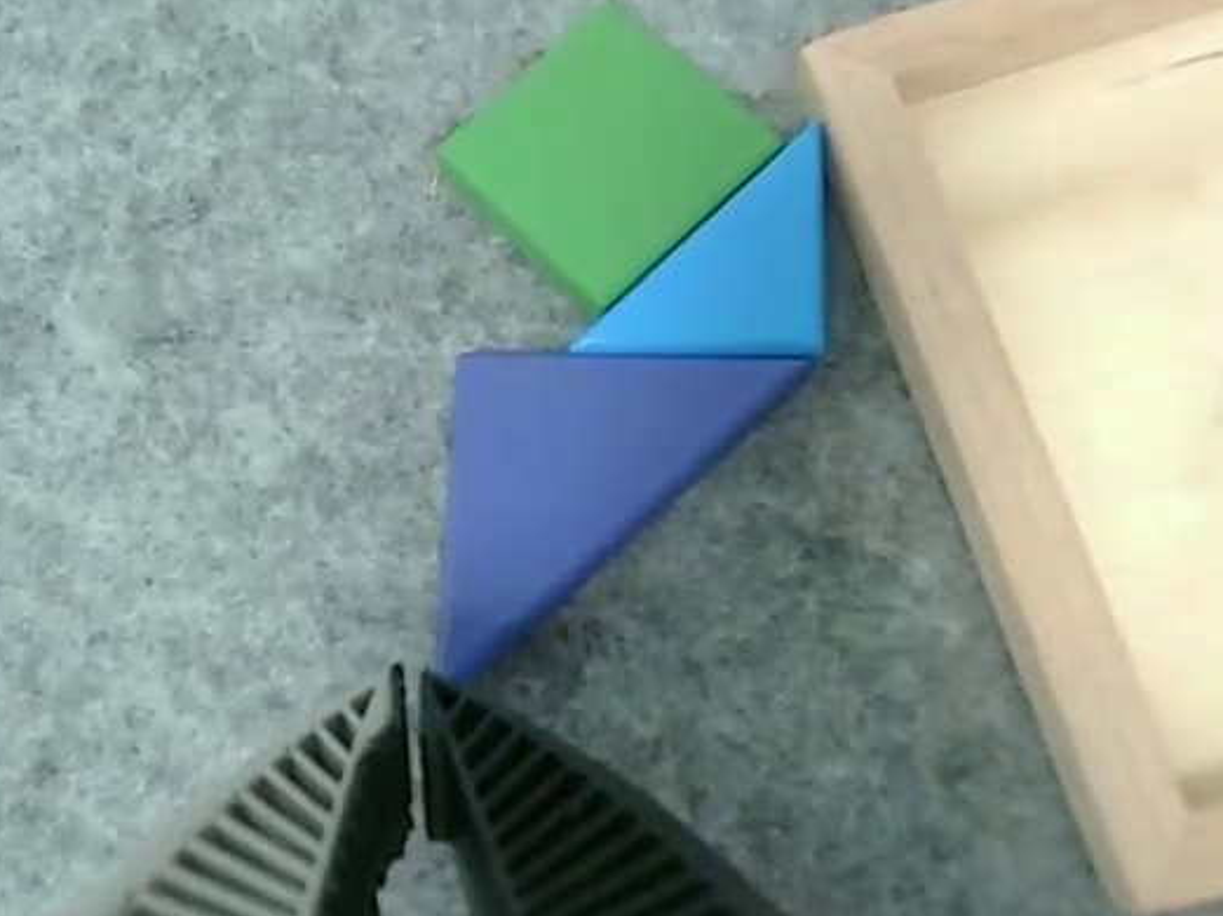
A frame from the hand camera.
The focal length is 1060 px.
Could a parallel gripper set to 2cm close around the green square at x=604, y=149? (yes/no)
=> No
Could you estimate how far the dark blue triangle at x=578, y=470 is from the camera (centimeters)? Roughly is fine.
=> 14cm
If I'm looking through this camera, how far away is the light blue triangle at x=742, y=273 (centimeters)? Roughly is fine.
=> 14cm
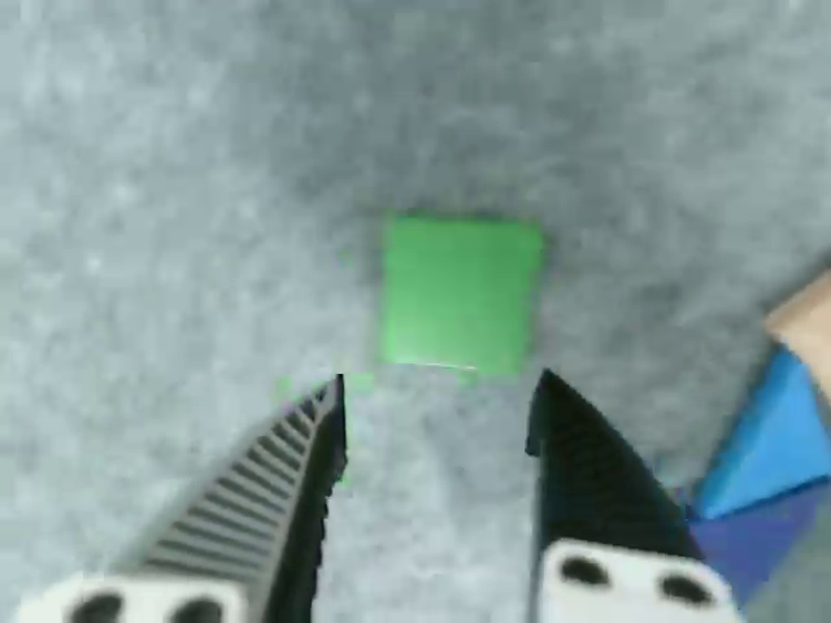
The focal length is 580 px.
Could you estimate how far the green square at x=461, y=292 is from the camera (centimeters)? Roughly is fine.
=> 14cm
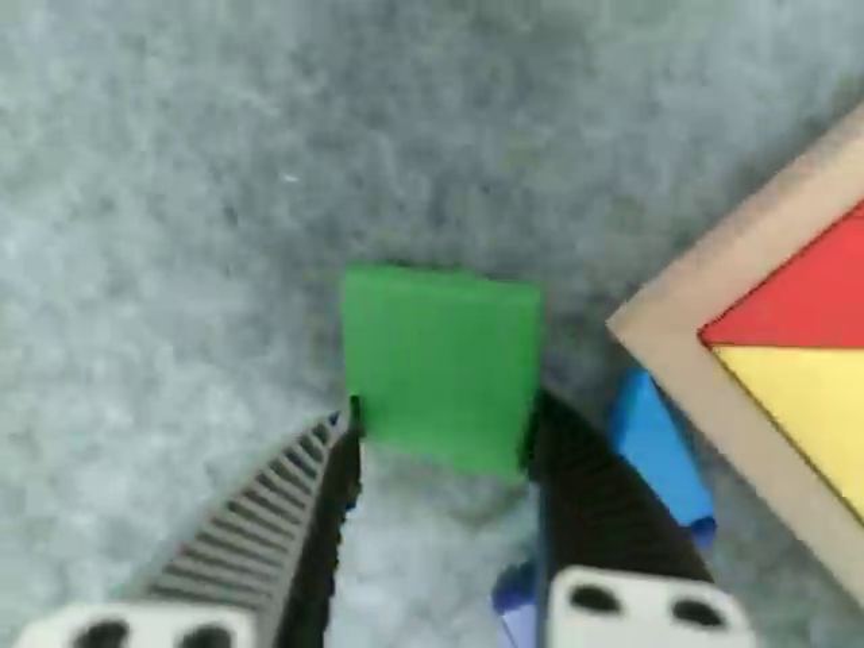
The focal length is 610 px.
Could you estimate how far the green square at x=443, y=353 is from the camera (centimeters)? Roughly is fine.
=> 11cm
